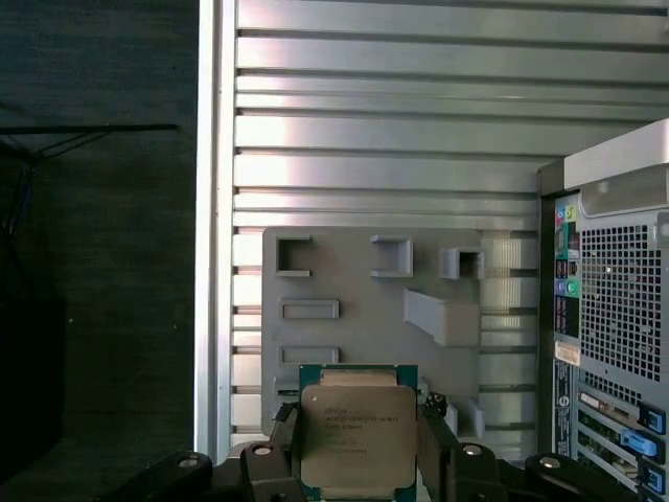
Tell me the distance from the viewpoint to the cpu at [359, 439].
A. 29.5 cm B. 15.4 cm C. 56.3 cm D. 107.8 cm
B.
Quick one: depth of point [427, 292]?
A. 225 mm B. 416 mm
B.
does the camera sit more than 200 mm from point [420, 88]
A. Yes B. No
A.
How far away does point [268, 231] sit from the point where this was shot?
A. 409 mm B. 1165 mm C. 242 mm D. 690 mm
A.
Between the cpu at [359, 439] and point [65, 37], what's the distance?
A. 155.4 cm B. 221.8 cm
A.
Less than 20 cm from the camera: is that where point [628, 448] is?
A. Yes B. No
B.
